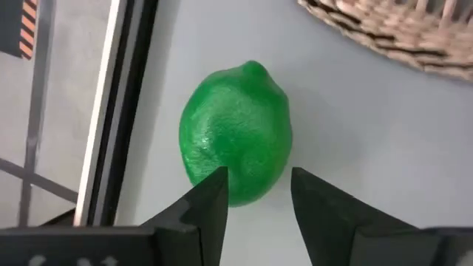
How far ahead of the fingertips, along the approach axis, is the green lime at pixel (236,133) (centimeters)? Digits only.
1.7
